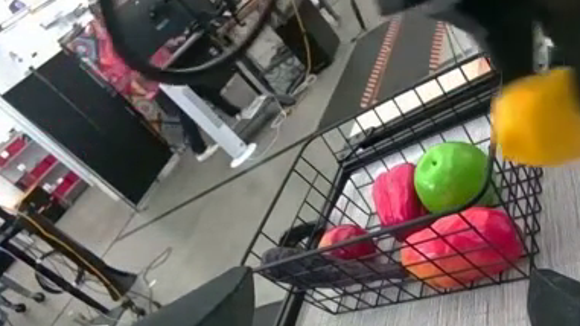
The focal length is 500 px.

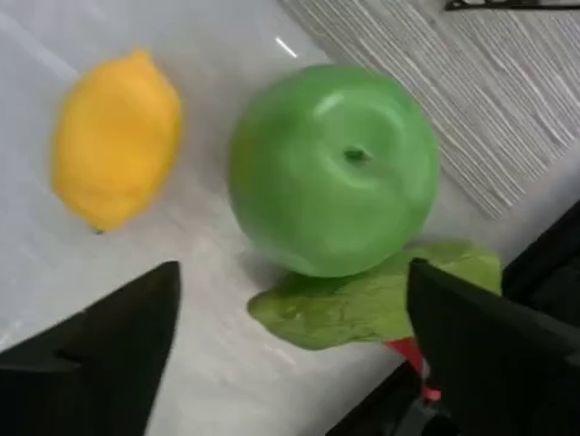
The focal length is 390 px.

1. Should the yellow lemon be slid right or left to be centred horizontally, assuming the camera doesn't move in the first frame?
left
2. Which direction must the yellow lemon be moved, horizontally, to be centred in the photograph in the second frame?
right
